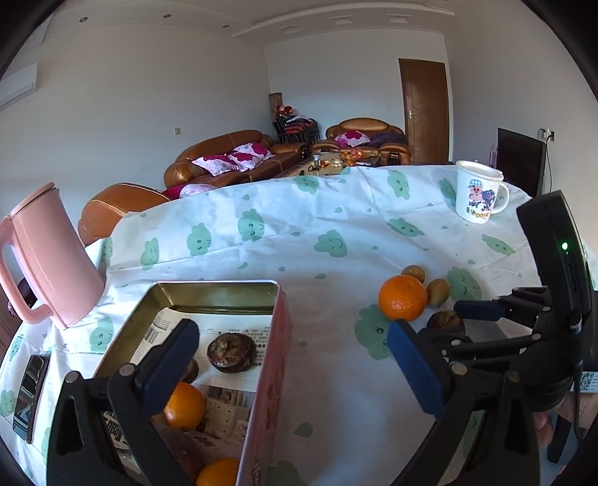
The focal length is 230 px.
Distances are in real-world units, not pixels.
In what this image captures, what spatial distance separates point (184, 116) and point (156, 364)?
3193 millimetres

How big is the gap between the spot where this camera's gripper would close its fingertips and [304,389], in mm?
72

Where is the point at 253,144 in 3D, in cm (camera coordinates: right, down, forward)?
(-55.5, -156.8, 290.8)

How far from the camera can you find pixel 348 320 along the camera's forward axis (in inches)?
8.02

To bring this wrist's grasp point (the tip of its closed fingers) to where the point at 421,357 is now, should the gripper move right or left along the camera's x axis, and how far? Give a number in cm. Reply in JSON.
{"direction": "right", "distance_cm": 4.8}

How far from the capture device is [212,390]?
0.513ft

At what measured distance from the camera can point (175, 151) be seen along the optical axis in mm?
2335

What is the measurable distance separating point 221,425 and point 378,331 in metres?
0.15

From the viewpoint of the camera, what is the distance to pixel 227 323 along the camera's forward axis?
0.713ft

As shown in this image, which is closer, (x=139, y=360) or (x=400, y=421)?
(x=400, y=421)

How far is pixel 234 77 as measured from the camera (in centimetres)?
286.0

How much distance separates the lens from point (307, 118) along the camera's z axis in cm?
374.6

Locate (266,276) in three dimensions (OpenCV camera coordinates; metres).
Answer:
(-0.031, 0.024, 0.272)

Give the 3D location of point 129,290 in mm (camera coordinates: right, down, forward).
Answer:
(-233, 50, 264)

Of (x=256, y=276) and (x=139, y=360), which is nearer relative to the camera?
(x=139, y=360)

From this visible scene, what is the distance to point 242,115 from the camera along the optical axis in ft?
10.59

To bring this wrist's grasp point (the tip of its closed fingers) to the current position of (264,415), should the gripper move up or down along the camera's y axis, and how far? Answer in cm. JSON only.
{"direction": "down", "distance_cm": 6.0}

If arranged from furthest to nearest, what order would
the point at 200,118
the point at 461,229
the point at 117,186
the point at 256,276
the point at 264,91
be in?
the point at 264,91 → the point at 200,118 → the point at 117,186 → the point at 461,229 → the point at 256,276

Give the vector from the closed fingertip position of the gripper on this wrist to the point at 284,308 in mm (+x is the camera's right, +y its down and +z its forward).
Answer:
(-7, 8, 54)

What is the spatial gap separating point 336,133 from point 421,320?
4001 mm

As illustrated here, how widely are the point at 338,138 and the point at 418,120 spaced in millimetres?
1669

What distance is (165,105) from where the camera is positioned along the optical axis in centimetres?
200.8

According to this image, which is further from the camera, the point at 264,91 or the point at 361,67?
the point at 264,91

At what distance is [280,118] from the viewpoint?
11.841 ft

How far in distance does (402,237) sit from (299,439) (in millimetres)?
278

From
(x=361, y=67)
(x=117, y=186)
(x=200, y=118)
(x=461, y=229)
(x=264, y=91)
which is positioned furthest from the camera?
(x=264, y=91)

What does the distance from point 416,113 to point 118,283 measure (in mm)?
4566
